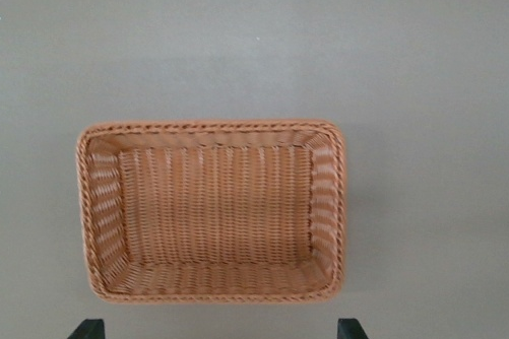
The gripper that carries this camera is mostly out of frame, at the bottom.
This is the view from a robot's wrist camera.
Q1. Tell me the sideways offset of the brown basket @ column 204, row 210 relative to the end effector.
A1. Lining my fingers up with the brown basket takes a sideways move of 5 cm left.

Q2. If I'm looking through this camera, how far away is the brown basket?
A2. The camera's distance to the brown basket comes out to 56 cm.

